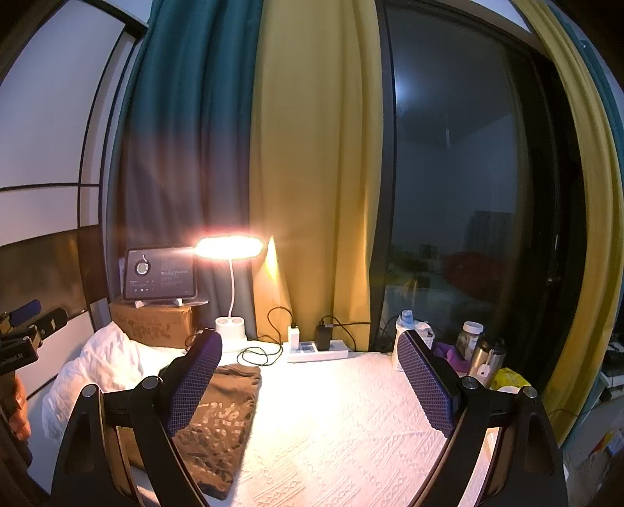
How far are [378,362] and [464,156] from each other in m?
0.694

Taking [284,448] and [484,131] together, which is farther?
[484,131]

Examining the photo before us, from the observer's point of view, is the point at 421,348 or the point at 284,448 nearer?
the point at 421,348

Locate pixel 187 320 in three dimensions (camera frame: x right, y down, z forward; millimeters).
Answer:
(-359, 151, 629)

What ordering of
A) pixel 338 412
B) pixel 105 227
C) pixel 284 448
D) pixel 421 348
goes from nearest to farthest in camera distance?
pixel 421 348
pixel 284 448
pixel 338 412
pixel 105 227

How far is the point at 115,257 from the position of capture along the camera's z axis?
23.55 inches

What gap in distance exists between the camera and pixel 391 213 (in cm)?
64.6

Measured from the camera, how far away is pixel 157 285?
0.623m

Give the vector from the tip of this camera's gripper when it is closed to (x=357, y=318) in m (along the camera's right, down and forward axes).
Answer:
(0.134, 0.107, 0.543)

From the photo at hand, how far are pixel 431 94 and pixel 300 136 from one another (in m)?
0.465

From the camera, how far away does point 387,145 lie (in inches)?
23.58

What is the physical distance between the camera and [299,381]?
0.591 m

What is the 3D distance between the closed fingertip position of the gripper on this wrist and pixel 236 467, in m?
0.407

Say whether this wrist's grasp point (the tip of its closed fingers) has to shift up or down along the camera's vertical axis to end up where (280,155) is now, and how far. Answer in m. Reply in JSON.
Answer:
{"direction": "up", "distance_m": 0.293}

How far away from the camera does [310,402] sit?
523 mm

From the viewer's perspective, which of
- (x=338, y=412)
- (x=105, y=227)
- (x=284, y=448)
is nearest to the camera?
(x=284, y=448)

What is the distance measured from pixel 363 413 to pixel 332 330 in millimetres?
289

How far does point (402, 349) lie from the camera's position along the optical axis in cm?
10.3

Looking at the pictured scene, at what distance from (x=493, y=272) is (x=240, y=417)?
2.767 feet

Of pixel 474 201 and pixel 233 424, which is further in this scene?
pixel 474 201

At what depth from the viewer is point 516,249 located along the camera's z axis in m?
0.599

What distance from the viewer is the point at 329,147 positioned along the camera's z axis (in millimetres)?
519

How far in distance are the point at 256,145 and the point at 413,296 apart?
0.618m

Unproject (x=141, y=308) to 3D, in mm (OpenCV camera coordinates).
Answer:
(-502, 120, 586)

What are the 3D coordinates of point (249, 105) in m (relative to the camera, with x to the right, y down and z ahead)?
(-0.152, -0.409, 0.491)

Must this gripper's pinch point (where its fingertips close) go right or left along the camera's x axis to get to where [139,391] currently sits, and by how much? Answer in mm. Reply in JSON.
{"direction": "left", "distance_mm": 60}

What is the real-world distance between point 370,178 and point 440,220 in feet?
1.009
